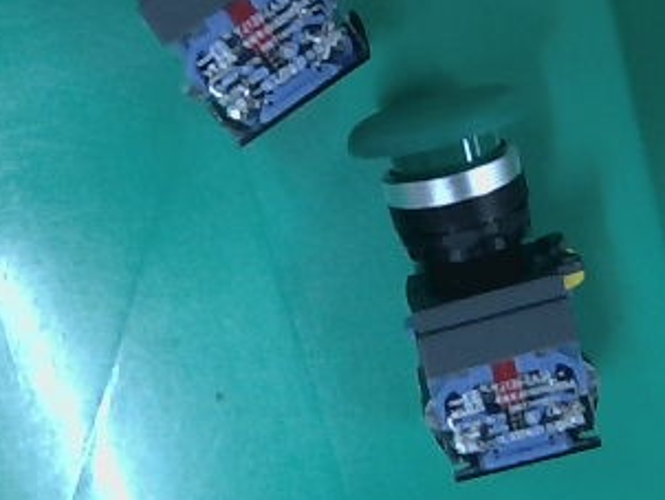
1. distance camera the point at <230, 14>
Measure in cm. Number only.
19.9
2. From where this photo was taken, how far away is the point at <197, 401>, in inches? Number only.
9.6
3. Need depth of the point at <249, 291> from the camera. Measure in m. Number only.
0.239
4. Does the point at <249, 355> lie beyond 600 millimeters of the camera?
No.
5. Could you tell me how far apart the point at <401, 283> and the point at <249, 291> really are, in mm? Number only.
35
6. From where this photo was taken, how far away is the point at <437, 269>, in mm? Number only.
209
